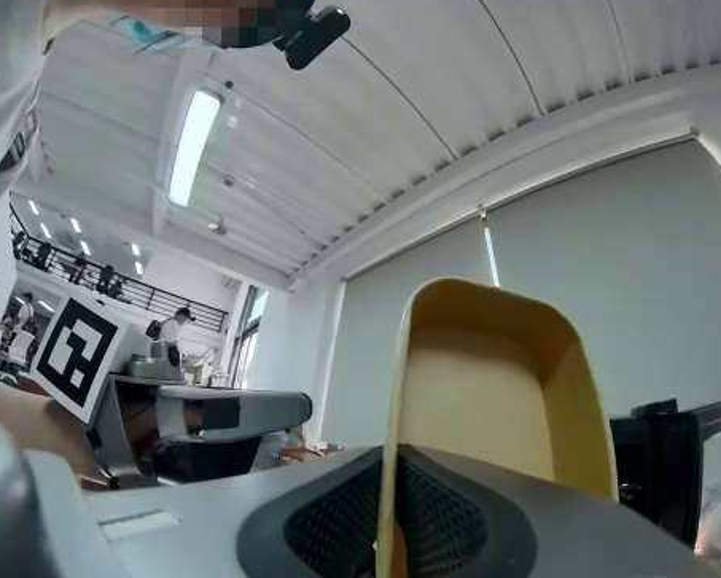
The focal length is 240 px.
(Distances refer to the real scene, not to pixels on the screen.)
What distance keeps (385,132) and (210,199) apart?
2024mm

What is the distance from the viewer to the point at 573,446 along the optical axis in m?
0.101

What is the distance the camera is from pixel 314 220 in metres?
2.845

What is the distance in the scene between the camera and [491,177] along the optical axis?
1.806 meters

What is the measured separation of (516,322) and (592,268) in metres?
1.629

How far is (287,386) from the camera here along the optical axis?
2.823m

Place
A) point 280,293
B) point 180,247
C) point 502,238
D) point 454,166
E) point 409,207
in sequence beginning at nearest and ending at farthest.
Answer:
point 502,238
point 454,166
point 409,207
point 180,247
point 280,293

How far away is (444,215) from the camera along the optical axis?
2152mm

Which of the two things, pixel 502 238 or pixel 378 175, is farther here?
pixel 378 175

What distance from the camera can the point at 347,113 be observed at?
173.5 cm

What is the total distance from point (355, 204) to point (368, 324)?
1.282 m

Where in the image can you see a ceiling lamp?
(190, 144)

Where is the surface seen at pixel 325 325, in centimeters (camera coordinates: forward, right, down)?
(282.7, -41.8, 42.4)

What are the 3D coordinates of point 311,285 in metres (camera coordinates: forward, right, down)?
(3.399, -0.689, -0.051)

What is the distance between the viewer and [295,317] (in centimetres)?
335.7

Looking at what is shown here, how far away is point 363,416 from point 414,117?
2.547 metres

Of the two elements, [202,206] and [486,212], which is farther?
[202,206]

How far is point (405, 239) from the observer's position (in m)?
2.464
